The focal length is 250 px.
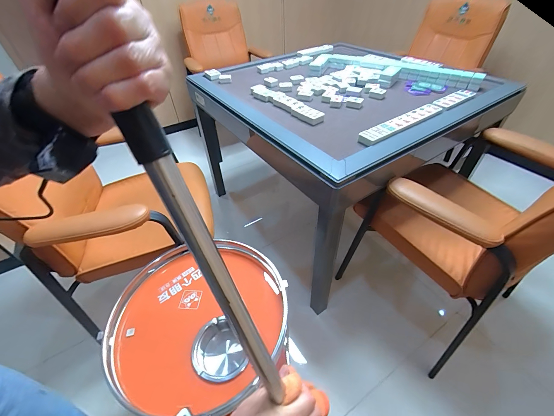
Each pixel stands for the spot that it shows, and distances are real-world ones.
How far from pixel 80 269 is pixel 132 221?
0.34m

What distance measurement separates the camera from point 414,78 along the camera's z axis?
1.07 metres

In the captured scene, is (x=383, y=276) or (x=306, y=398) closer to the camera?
(x=306, y=398)

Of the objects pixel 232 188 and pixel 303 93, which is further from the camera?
pixel 232 188

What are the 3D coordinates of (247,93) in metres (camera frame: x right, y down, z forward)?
(-0.131, -0.505, 1.124)

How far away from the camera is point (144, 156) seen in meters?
0.21

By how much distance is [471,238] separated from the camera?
0.61 meters

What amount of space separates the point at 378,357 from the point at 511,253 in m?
0.68

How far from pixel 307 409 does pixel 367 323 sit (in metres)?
0.92

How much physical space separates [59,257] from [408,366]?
131.6cm

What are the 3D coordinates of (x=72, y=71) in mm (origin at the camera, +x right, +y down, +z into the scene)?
(-141, -94, 176)

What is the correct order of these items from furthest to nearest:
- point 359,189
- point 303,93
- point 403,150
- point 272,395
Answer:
point 303,93
point 359,189
point 403,150
point 272,395

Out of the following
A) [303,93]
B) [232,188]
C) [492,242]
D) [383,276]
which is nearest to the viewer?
[492,242]

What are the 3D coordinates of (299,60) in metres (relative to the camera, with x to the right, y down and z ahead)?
(0.123, -0.792, 1.366)

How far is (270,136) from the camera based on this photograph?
2.722 ft

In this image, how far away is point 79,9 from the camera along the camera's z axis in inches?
6.14

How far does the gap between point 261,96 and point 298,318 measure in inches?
39.61

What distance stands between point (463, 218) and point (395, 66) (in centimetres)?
81.1

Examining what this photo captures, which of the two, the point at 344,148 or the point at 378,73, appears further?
the point at 378,73

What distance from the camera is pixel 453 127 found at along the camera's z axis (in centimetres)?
81.8

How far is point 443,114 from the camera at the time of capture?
84.6cm

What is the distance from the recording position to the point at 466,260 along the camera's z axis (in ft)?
2.73

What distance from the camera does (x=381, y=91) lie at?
1.00m
